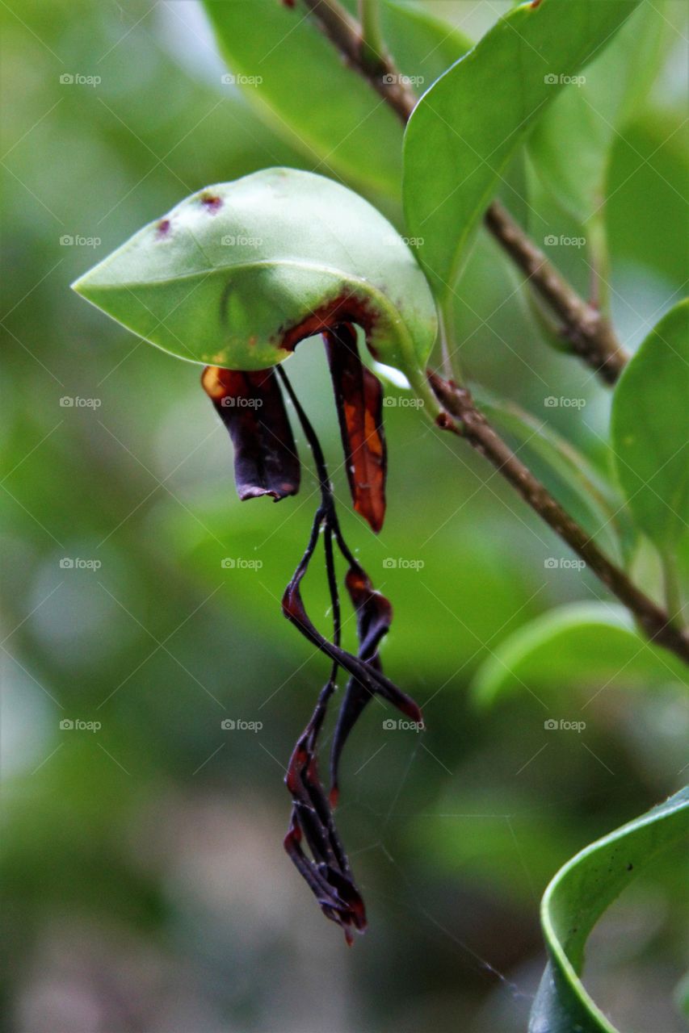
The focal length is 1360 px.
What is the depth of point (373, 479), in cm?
21.3
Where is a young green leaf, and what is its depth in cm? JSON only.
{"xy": [269, 277], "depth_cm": 19.0}
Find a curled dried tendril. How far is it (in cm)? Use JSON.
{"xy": [367, 602], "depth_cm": 21.2}
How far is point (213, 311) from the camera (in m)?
0.189
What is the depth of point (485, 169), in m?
0.225
